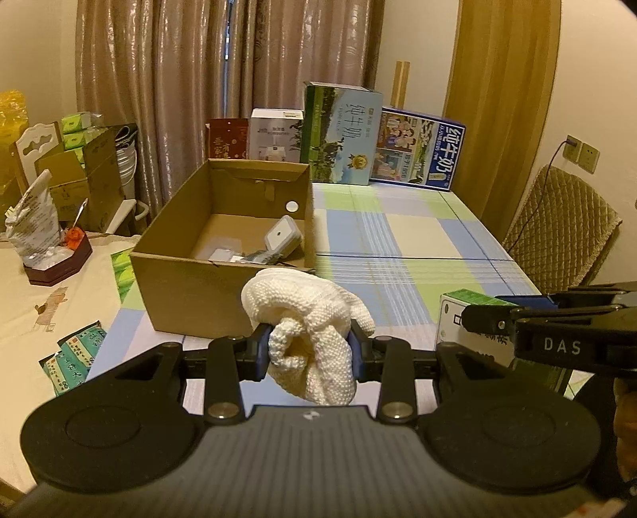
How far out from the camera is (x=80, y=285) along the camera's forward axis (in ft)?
2.468

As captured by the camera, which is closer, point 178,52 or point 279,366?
point 279,366

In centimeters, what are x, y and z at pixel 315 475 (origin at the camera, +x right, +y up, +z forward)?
(0.1, -4.0, 4.2)

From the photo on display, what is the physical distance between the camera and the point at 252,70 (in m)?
1.381

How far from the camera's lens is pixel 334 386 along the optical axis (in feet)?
0.386

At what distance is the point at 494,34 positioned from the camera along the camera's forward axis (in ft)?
2.128

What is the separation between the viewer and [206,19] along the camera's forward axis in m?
1.152

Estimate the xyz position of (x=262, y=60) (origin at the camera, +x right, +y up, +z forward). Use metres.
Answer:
(-0.260, 1.041, 1.361)

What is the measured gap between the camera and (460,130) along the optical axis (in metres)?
0.765

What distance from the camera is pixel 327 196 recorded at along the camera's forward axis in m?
0.764

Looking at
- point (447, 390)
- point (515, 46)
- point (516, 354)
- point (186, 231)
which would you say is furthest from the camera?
point (515, 46)

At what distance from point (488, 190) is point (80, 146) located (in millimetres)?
1837

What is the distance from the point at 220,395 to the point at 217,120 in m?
0.758

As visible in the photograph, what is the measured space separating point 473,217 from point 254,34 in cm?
140.1

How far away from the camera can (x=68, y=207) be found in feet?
2.988

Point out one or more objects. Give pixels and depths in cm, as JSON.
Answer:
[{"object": "open brown cardboard box", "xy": [187, 287], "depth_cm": 31.5}, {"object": "checked tablecloth", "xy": [418, 239], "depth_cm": 63.7}, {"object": "bunched cream knitted cloth", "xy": [309, 339], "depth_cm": 12.8}]

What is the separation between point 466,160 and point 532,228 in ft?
1.251

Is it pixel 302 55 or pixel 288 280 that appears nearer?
pixel 288 280
